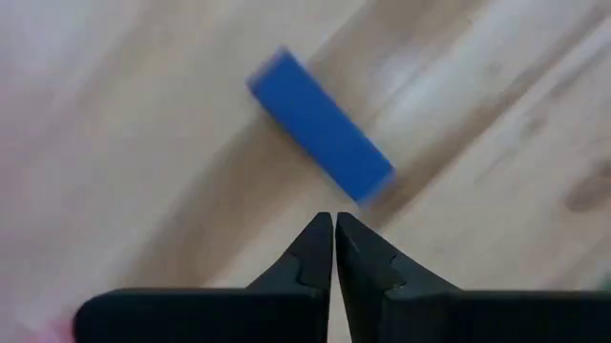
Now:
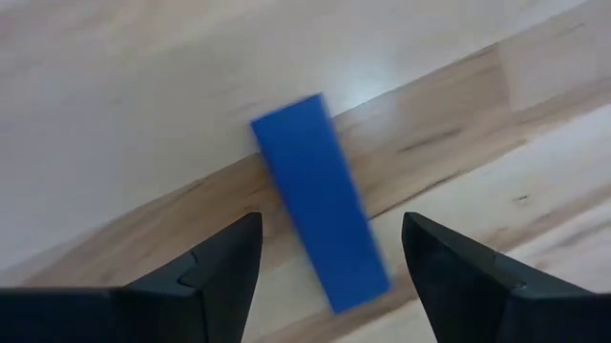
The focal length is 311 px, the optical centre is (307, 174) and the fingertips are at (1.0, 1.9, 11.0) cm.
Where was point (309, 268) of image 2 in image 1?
[331, 182]
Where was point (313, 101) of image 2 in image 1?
[289, 62]
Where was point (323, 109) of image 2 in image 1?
[299, 67]
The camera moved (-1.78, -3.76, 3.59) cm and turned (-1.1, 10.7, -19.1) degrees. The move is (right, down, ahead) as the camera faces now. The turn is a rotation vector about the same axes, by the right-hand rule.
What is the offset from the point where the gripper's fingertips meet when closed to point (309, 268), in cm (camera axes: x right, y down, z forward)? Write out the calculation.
In image 1: (331, 182)
Lens distortion: small
With the camera's turn undone = (331, 182) rotated by (1.1, -10.7, 19.1) degrees = (271, 174)
Disparity in y = 174 - 268 = -94 px
Pixels from centre = 174 - 174 = 0 px
Depth = (focal length · move down - pixels from centre · move ahead) / disparity = (311 · (-3.76) - 0 · 3.59) / (-94) = (-1169.36 - 0) / (-94) = -1169.36 / (-94) = 12.4 cm
Right of the camera = (x - centre x) · depth / focal length = (309 - 307) · 12.4 / 311 = 0.1 cm
Down from the camera = (y - centre y) · depth / focal length = (268 - 174) · 12.4 / 311 = 3.7 cm
From the fingertips = (right, down, depth) - fingertips = (0.1, 3.7, 12.4) - (1.0, 1.9, 11.0) = (-0.9, 1.8, 1.4) cm
Between the fingers? no
